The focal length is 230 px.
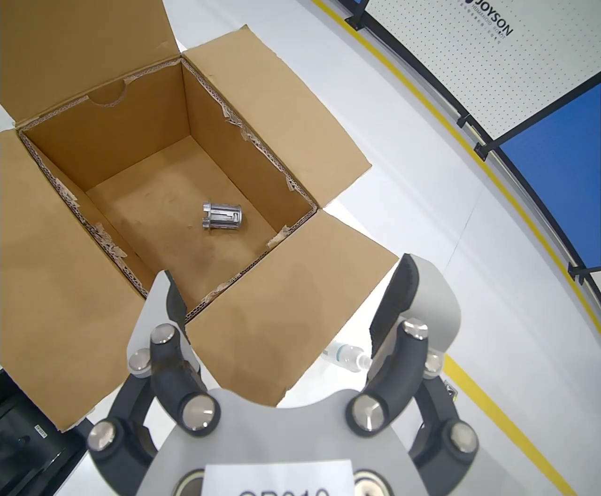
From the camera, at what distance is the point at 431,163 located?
1561 mm

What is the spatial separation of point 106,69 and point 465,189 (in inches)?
79.63

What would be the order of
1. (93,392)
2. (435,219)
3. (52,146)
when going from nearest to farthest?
(93,392), (52,146), (435,219)

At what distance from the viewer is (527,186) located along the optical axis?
1.72m

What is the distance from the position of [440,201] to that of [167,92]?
1.65 meters

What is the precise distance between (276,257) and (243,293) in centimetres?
5.6

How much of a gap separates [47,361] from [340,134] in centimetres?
43.2

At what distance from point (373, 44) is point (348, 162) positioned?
85.26 inches

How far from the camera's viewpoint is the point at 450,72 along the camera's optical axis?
5.168 ft

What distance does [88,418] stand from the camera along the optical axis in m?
0.31

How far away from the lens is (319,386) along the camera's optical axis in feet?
1.36

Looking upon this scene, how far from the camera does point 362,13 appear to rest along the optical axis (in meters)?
1.66

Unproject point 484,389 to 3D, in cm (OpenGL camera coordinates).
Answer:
(110.1, -79.1, -124.1)

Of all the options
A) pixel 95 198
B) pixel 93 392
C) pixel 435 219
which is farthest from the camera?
pixel 435 219

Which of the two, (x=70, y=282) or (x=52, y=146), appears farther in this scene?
(x=52, y=146)

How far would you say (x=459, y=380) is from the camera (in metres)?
1.20

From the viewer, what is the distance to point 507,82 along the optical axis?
4.537 feet

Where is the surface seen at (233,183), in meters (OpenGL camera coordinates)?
(-0.122, 0.132, -0.455)

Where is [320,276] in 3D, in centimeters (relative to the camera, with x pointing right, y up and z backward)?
(3.0, -3.1, -25.8)

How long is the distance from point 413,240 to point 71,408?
1472mm

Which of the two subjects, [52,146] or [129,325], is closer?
[129,325]

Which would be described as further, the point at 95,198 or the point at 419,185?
the point at 419,185

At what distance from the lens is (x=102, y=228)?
0.863 ft
